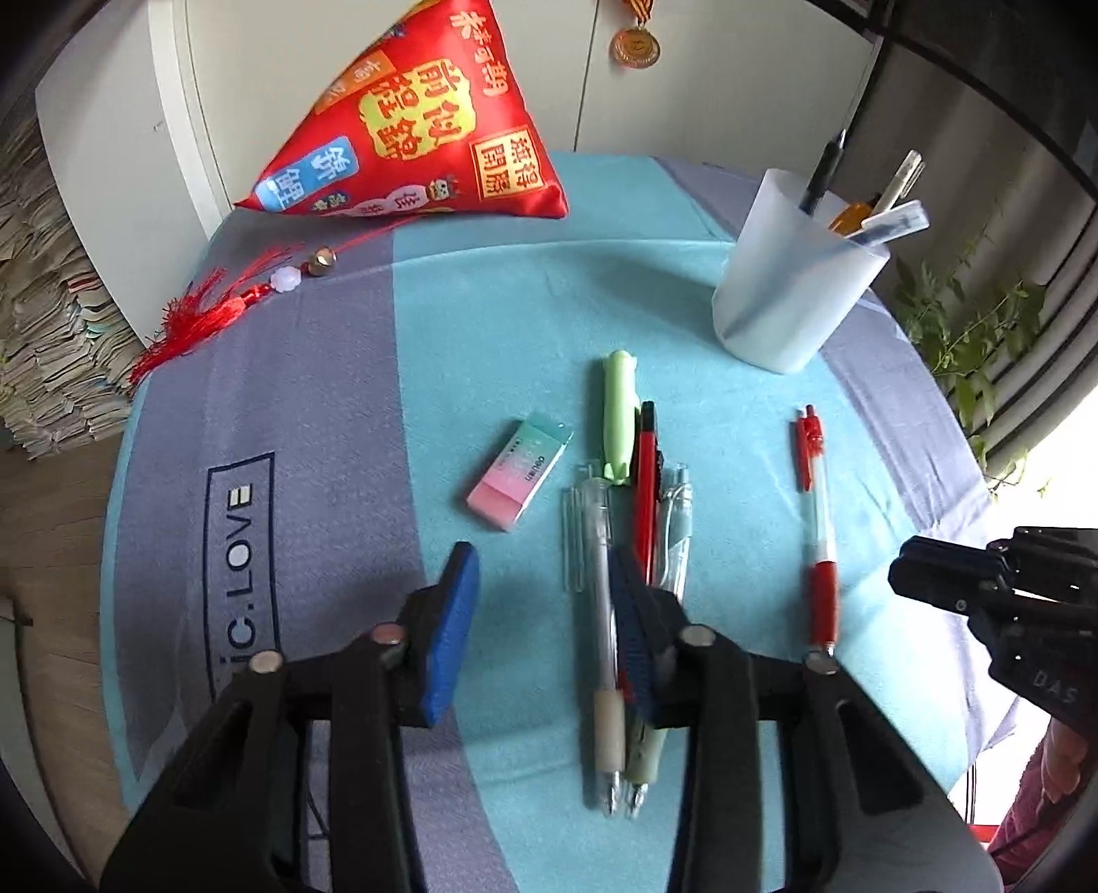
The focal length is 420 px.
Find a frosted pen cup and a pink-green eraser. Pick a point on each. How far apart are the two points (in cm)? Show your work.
Frosted pen cup: pixel (796, 289), depth ≈ 16.7 cm
Pink-green eraser: pixel (519, 473), depth ≈ 15.8 cm
Difference in the image plane ≈ 15.5 cm
Depth difference = 16.7 - 15.8 = 0.9 cm
Total distance = √(difference in the image plane² + depth difference²) = √(15.5² + 0.9²) = 15.5 cm
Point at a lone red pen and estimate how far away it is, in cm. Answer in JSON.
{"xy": [823, 536], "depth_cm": 16.7}
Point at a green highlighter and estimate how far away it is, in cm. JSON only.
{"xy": [617, 426], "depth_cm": 17.3}
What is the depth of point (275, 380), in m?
0.177
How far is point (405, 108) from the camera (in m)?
0.161
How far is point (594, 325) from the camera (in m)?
0.214
